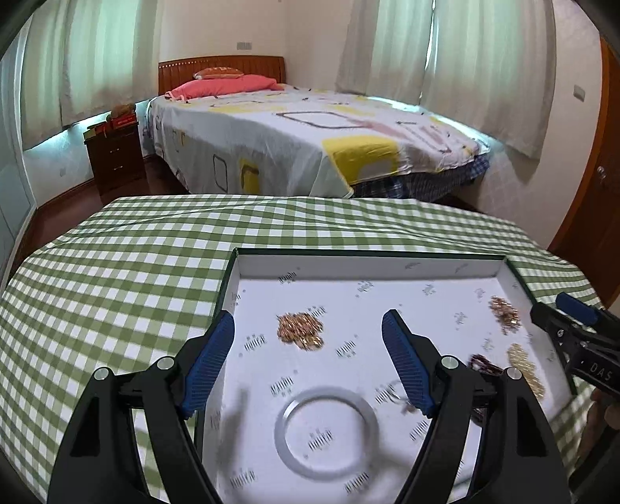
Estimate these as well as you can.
<question>In the actual world, the surface at 324,339 is how far from the surface at 481,311, in cm?</question>
<answer>17.9 centimetres</answer>
<question>The surface at 353,404 vs the surface at 285,193: is the first one nearer the camera? Yes or no?</question>
<answer>yes</answer>
<question>Give me the depth of the surface at 323,212. (Unit: cm)</question>
<answer>35.2 centimetres</answer>
<question>So how far away from us is the surface at 324,339 in this picture, in cm?</question>
<answer>18.7 centimetres</answer>
<question>What distance is there between the surface at 285,193 and the surface at 353,404, in cm?</question>
<answer>39.9 centimetres</answer>
<question>camera-to-surface at 472,205 minus camera-to-surface at 481,311, in cm?</question>
<answer>117.8 centimetres</answer>
<question>What depth would a depth sensor at the camera report for the surface at 313,62, in cm?</question>
<answer>184.7 centimetres</answer>
